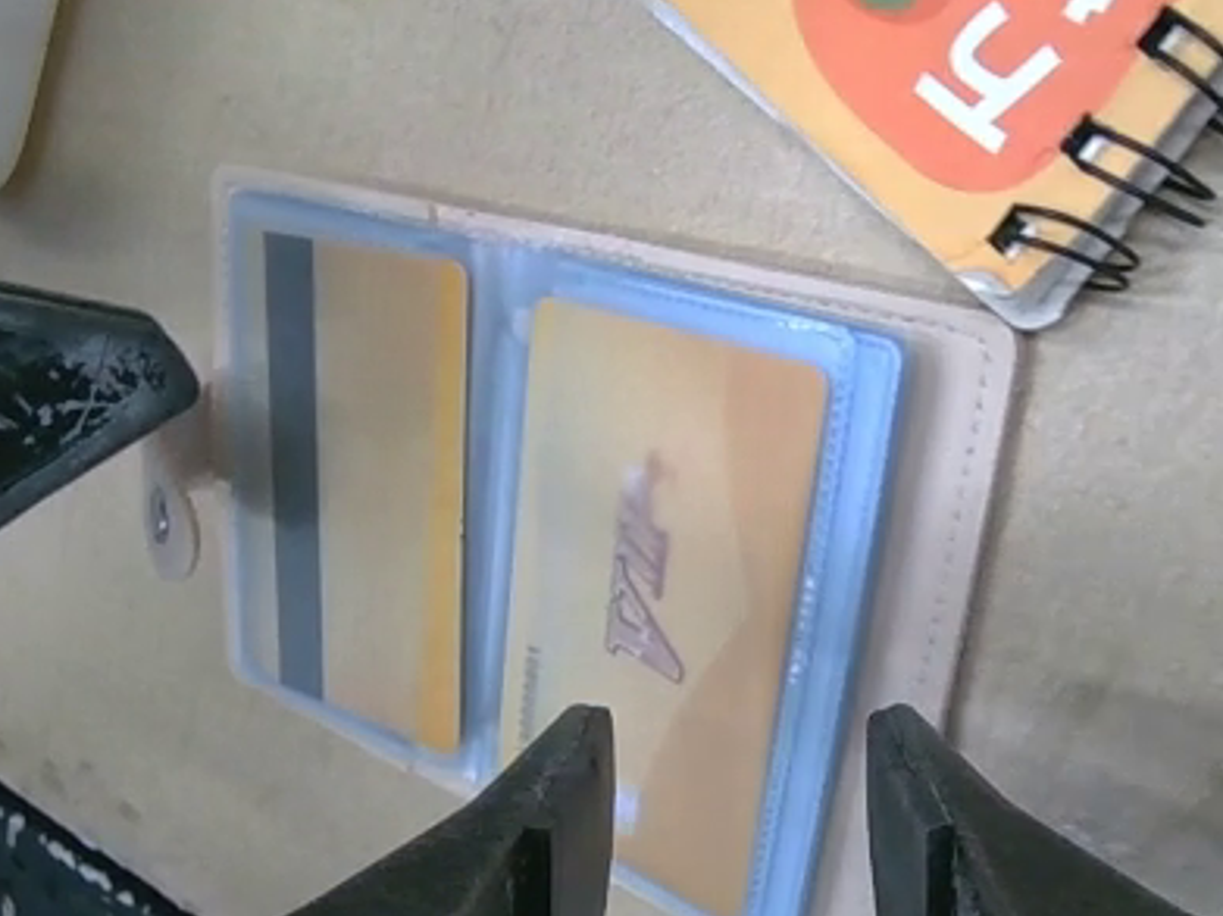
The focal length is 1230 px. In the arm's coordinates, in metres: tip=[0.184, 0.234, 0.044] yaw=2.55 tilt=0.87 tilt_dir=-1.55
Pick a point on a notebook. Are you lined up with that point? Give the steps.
Notebook: pixel (980, 23)
Going straight down, the gripper lands at: (869, 671)
Error right in the image ≈ 0.020 m
Error up in the image ≈ 0.082 m
Image right, in the arm's axes = (cos(yaw), sin(yaw)) = (cos(2.55), sin(2.55)) = (-0.830, 0.558)
Image up, in the arm's axes = (-sin(yaw), cos(yaw)) = (-0.558, -0.830)
Move = error right × image right + error up × image up = 0.020 × (-0.830, 0.558) + 0.082 × (-0.558, -0.830) = (-0.062, -0.057) m
Goal = tip + move = (0.184, 0.234) + (-0.062, -0.057) = (0.122, 0.177) m
Distance to move = √((-0.062)² + (-0.057)²) = 0.084 m
Lined up (within 0.02 m)? 0.084 ≥ 0.02, so no
